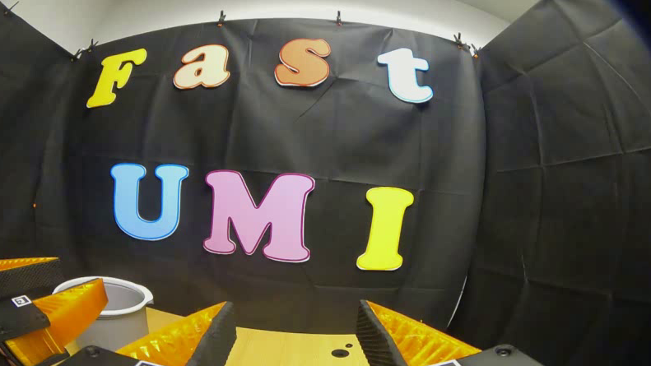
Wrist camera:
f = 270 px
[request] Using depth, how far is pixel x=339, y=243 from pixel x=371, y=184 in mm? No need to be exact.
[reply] 237mm
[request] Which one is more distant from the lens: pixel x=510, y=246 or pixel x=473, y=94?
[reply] Pixel x=473, y=94
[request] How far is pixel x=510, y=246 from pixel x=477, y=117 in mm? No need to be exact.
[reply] 550mm
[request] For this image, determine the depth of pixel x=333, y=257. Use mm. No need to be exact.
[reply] 801mm
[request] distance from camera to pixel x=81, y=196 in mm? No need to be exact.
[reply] 744mm
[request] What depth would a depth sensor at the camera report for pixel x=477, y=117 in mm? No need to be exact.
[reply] 876mm
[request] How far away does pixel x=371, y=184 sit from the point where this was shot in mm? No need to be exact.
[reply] 842mm
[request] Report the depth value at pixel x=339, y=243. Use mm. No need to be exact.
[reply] 808mm
